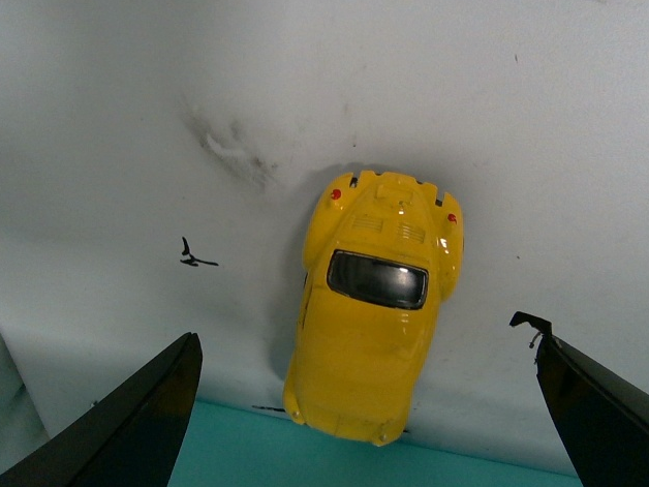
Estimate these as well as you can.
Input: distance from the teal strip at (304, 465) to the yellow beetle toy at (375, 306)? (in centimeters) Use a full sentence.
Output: The 3D distance between the teal strip at (304, 465) and the yellow beetle toy at (375, 306) comes to 9.8 cm.
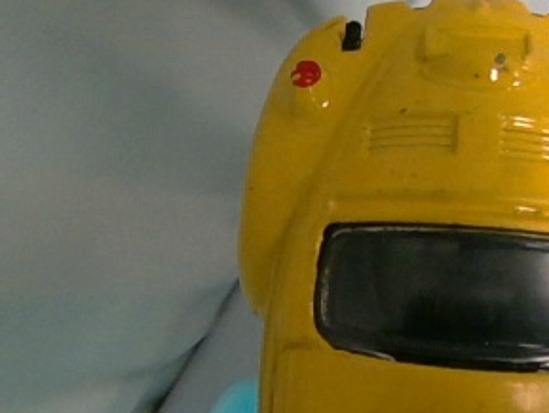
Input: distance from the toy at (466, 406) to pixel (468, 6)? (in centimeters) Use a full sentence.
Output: The 3D distance between the toy at (466, 406) and pixel (468, 6) comes to 3.9 cm.
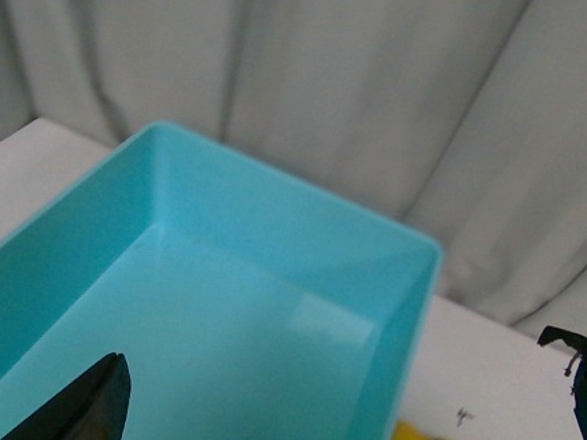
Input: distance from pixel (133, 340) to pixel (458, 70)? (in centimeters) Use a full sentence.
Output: The 3D distance between pixel (133, 340) and pixel (458, 70) comes to 28.9 cm.
